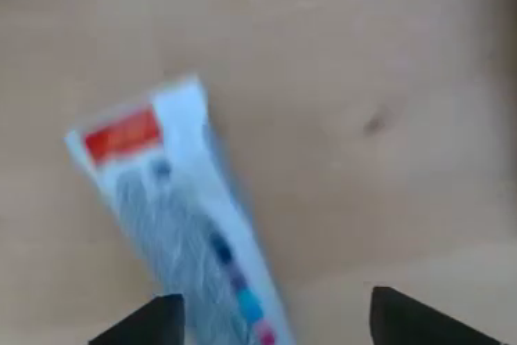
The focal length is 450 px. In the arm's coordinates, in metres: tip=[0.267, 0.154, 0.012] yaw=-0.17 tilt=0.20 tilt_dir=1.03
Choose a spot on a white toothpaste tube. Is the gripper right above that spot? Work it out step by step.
White toothpaste tube: pixel (196, 270)
Going straight down, the gripper lands at: (271, 294)
Gap right in the picture ≈ -0.019 m
Gap up in the picture ≈ 0.007 m
Picture right, in the arm's axes = (cos(yaw), sin(yaw)) = (cos(-0.17), sin(-0.17)) = (0.986, -0.169)
Picture up, in the arm's axes = (-sin(yaw), cos(yaw)) = (0.169, 0.986)
Move = gap right * picture right + gap up * picture up = -0.019 * (0.986, -0.169) + 0.007 * (0.169, 0.986) = (-0.018, 0.010) m
Target = tip + move = (0.267, 0.154) + (-0.018, 0.010) = (0.249, 0.164) m
Length of the move = sqrt((-0.018)^2 + 0.010^2) = 0.021 m
Lined up (within 0.02 m)? 0.021 >= 0.02, so no
